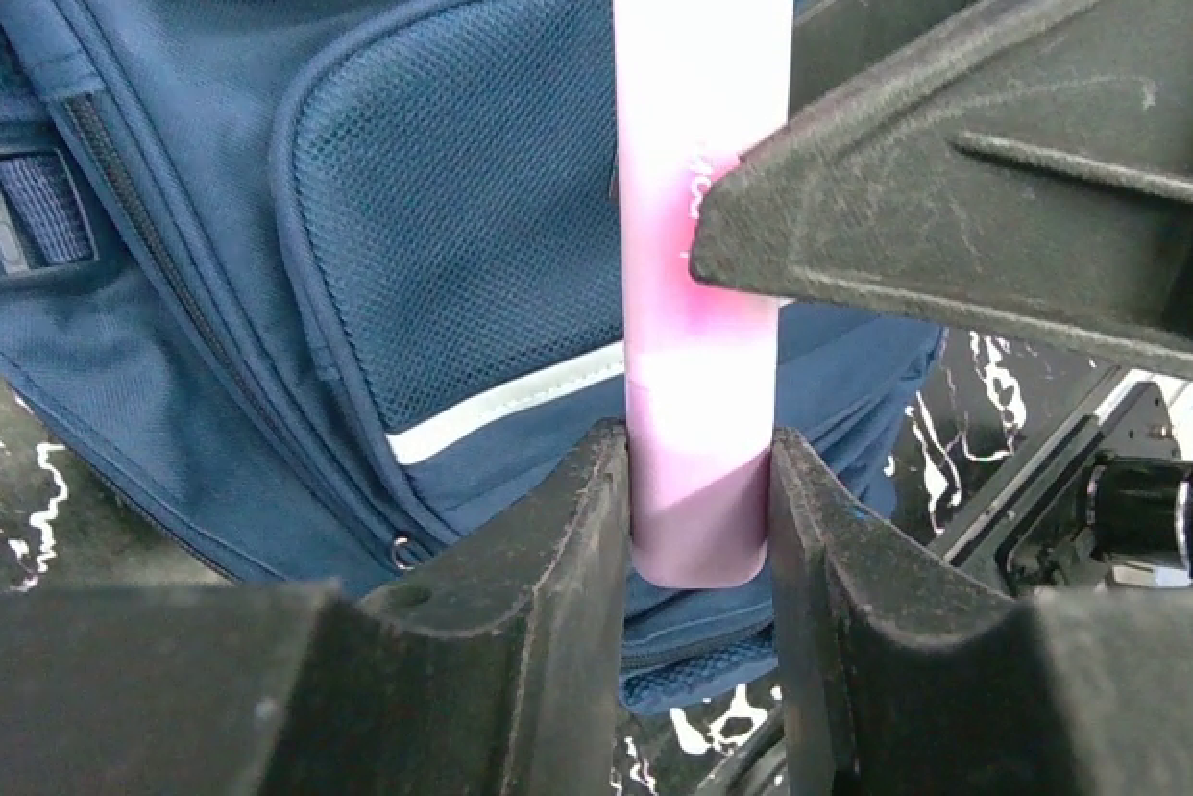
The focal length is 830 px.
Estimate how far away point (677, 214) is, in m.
0.113
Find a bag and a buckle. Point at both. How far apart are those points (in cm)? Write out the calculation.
Bag: pixel (266, 210), depth ≈ 18.9 cm
Buckle: pixel (10, 229), depth ≈ 18.0 cm
Difference across the image ≈ 5.2 cm
Depth difference = 18.9 - 18.0 = 0.9 cm
Straight-line distance = √(difference across the image² + depth difference²) = √(5.2² + 0.9²) = 5.3 cm
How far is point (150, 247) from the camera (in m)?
0.189
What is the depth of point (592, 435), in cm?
13.4
